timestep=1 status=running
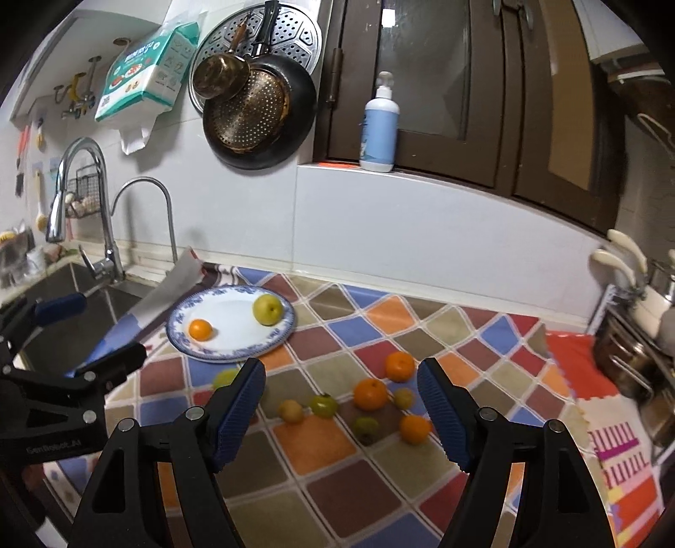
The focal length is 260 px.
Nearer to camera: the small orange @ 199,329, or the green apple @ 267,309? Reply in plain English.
The small orange is in front.
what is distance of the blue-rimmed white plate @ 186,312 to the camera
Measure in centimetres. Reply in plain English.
Approximately 39.8cm.
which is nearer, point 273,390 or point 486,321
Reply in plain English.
Point 273,390.
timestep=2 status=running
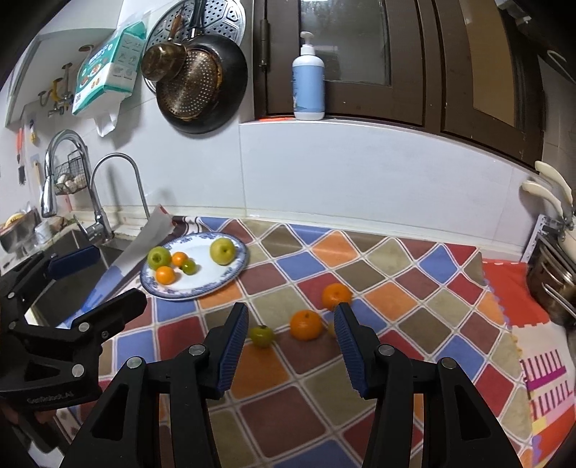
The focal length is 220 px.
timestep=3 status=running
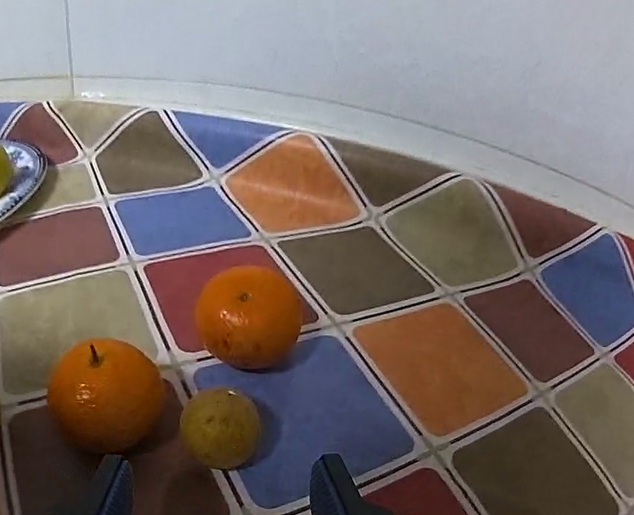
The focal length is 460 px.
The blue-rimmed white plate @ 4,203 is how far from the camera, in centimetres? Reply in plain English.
24.7cm, roughly.
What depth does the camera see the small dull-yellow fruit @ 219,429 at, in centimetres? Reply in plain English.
13.8cm, roughly.
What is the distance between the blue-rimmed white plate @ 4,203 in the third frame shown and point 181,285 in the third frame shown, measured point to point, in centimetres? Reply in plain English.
approx 14.2cm
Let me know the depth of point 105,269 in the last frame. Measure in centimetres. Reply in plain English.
Its depth is about 22.3cm.
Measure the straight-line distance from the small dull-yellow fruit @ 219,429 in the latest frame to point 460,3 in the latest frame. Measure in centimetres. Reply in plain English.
About 28.5cm apart.
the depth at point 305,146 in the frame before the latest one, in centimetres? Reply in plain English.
Approximately 38.3cm.
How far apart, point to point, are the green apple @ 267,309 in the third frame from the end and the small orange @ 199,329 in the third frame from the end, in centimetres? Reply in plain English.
Best guess: 11.0cm.
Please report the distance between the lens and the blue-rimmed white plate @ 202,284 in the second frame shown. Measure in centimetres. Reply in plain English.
The camera is 35.1cm from the blue-rimmed white plate @ 202,284 in the second frame shown.
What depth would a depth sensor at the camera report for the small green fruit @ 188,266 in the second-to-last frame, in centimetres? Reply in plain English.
It's 37.0cm away.
